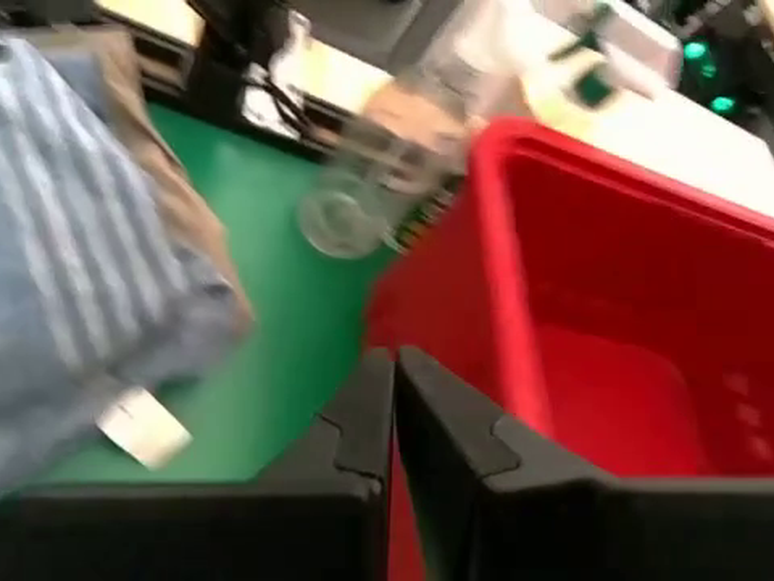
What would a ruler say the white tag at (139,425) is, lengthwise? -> ~5.4 centimetres
